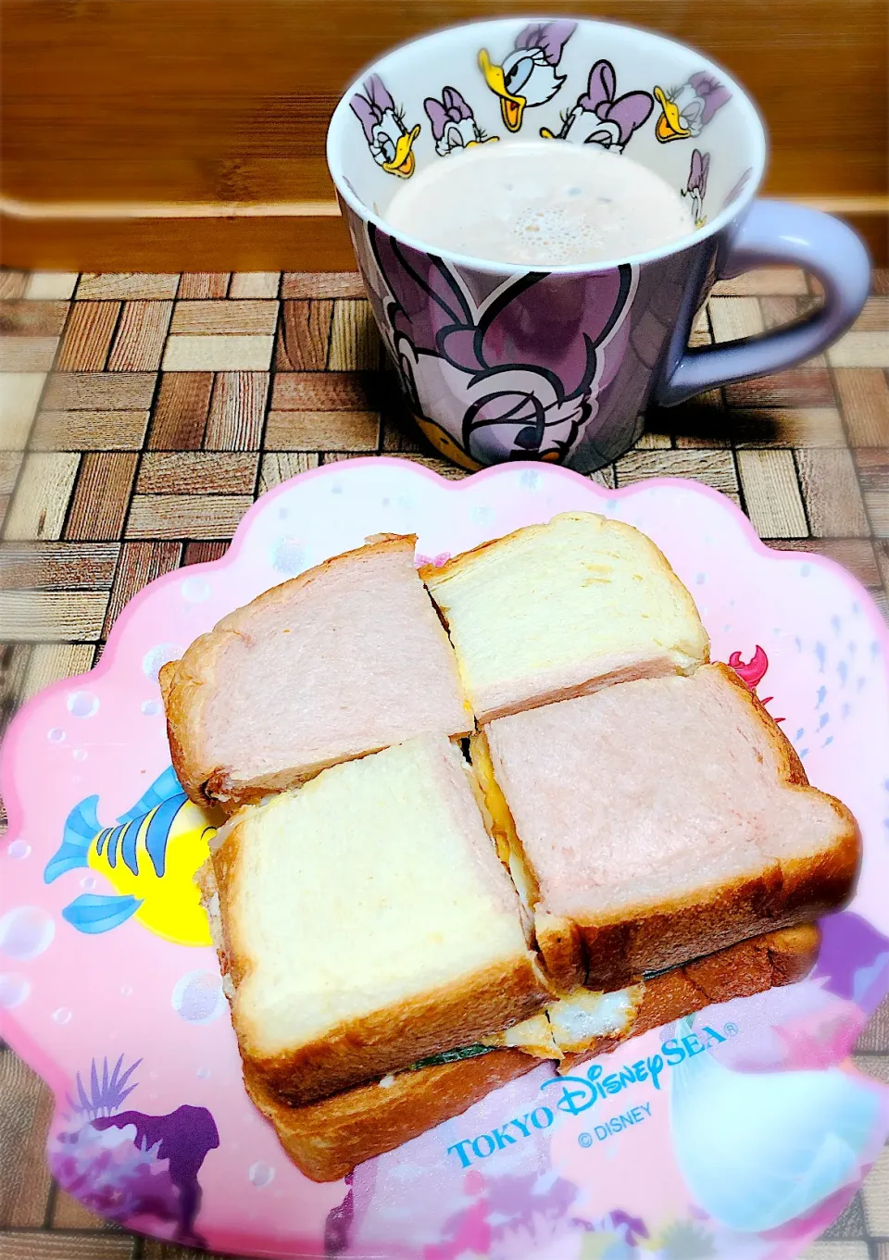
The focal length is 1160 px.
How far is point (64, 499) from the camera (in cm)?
31.4
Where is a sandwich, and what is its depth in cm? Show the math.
Pixel: (484, 826)
Opposite edges: (212, 916), (777, 729)
Span in pixels = √((777 - 212)² + (916 - 729)²) = 595 px
True span ≈ 12.0 cm
Distance = focal length · true span / span in pixels = 1160 · 12.0 / 595 = 23.4 cm
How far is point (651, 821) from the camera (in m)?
0.230
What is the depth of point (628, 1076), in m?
0.229
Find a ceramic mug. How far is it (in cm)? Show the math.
Pixel: (572, 317)
Opposite edges: (331, 139), (826, 343)
Span in pixels = √((826 - 331)² + (343 - 139)²) = 535 px
True span ≈ 12.5 cm
Distance = focal length · true span / span in pixels = 1160 · 12.5 / 535 = 27.1 cm
